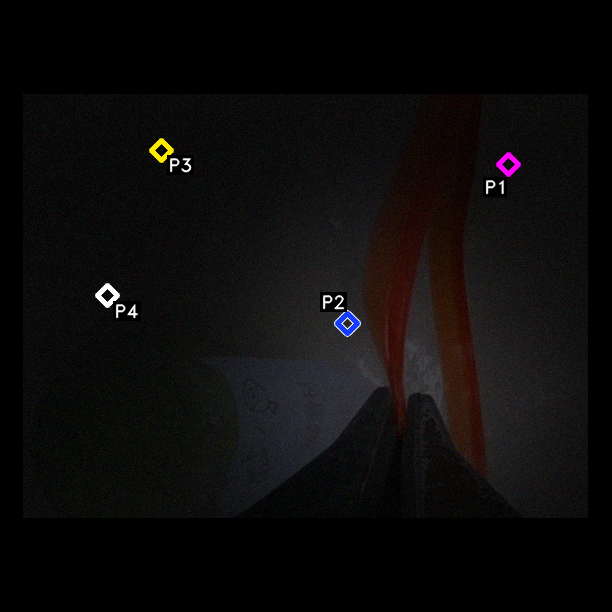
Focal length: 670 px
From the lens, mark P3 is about 36.3 cm away.
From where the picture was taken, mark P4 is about 36.4 cm away.
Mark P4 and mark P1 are 22.9 cm apart.
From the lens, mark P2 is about 36.3 cm away.
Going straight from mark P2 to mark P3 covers 13.1 cm.
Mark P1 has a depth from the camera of 37.3 cm.
